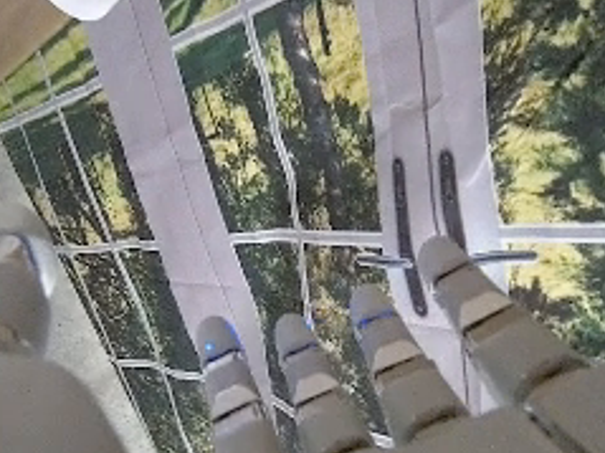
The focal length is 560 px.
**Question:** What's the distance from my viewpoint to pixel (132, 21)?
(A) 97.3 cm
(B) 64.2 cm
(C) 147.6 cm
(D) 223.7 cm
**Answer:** (B)

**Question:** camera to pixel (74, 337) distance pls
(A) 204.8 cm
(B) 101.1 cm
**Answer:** (B)

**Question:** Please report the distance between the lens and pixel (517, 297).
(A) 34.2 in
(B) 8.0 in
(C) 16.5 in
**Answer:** (C)

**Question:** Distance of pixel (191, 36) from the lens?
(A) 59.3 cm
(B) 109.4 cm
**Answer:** (A)

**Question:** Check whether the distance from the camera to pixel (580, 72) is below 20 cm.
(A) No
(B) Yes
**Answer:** (A)

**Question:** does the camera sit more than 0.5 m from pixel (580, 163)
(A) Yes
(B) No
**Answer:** (B)

